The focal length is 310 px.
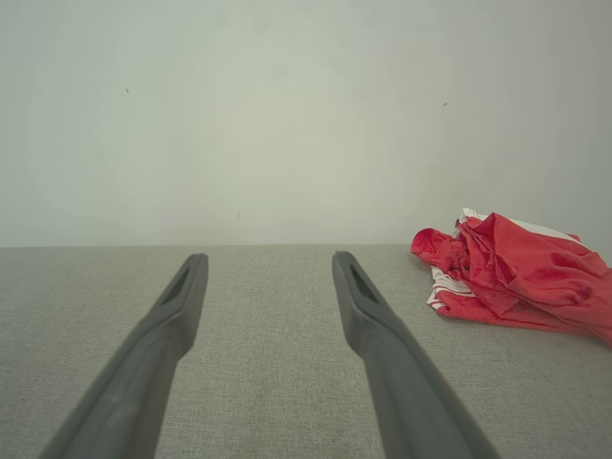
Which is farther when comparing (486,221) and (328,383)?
(486,221)

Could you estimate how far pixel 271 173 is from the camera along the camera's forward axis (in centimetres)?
63.2

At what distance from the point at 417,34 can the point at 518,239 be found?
40.4 cm

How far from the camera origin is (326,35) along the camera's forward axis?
0.559 metres

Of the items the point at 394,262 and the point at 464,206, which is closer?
the point at 394,262

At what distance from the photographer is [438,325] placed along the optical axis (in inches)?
12.37

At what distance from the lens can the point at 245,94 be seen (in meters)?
0.586

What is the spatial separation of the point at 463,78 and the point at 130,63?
0.592 metres

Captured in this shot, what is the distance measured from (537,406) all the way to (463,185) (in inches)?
18.96

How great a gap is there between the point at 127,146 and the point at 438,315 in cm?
61.8

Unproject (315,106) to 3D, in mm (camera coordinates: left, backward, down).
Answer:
(-17, -595, -224)

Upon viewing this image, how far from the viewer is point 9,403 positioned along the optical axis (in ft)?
0.671

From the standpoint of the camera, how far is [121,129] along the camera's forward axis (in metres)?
0.598

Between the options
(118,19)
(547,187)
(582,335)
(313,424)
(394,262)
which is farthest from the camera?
(547,187)

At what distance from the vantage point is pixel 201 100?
23.10 inches

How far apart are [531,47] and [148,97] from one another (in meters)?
0.676

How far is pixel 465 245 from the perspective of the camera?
0.380 m

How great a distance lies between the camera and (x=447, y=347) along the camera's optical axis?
0.288 m

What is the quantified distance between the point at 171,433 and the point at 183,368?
55mm

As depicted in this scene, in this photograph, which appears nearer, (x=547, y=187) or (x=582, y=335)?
(x=582, y=335)

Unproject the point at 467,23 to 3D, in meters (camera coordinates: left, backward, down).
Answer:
(-0.265, -0.553, -0.338)

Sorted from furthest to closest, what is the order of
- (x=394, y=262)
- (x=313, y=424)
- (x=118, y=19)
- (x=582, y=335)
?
1. (x=118, y=19)
2. (x=394, y=262)
3. (x=582, y=335)
4. (x=313, y=424)

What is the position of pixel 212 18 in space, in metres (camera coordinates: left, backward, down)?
(0.160, -0.547, -0.360)
